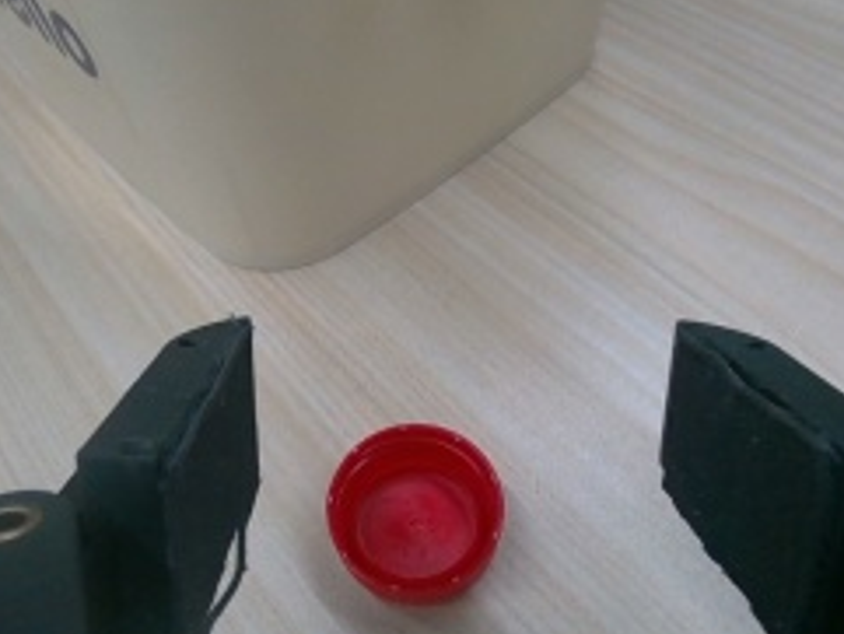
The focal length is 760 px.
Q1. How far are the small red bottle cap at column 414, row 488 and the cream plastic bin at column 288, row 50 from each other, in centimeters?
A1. about 8.8 centimeters

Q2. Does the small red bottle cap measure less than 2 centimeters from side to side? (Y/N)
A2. N

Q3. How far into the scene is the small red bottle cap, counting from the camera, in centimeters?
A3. about 15.2 centimeters

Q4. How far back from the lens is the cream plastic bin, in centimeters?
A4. about 14.2 centimeters

